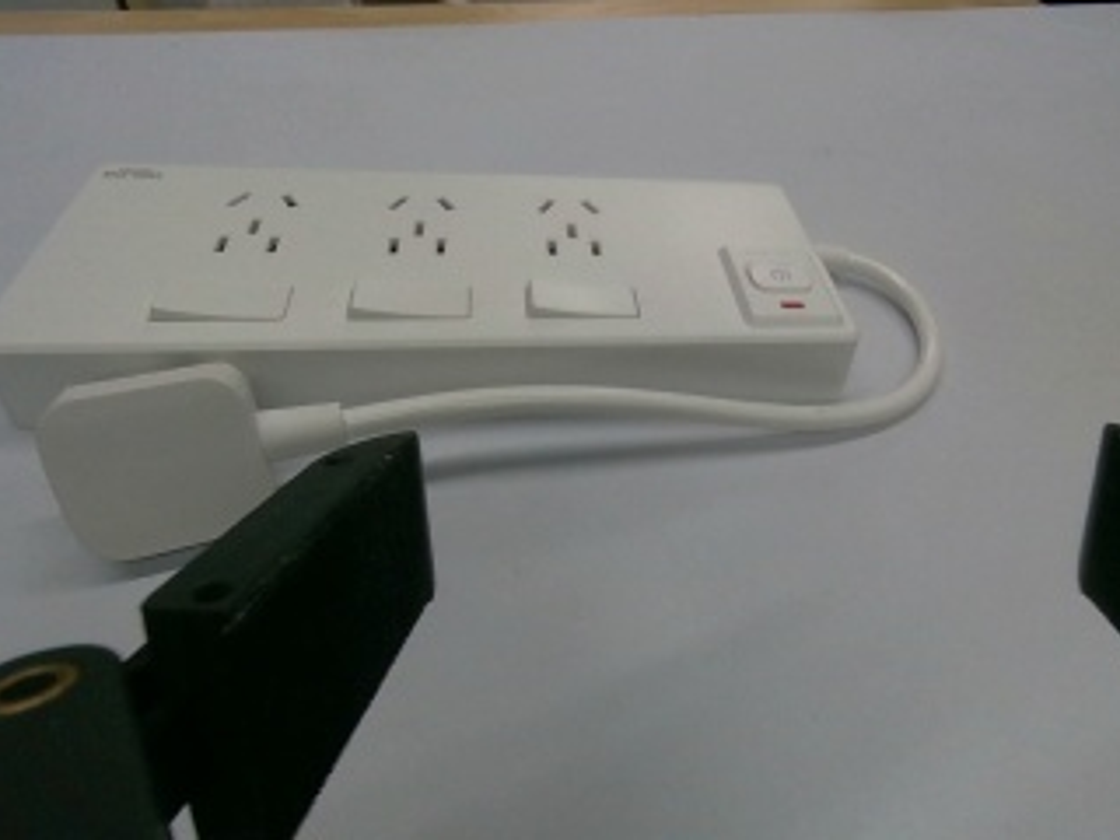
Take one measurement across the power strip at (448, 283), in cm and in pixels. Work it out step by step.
True size ~ 21.1 cm
Endpoints: (0, 298), (825, 272)
Size in pixels = sqrt((825 - 0)**2 + (298 - 272)**2) = 825 px
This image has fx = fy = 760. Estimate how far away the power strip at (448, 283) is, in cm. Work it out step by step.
Distance = focal length * true size / size in pixels = 760 * 21.1 / 825 = 19.4 cm
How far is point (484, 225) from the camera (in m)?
0.225
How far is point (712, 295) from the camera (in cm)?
21.5
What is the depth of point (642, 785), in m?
0.143
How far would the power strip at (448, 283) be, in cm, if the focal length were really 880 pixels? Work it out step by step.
Distance = focal length * true size / size in pixels = 880 * 21.1 / 825 = 22.5 cm
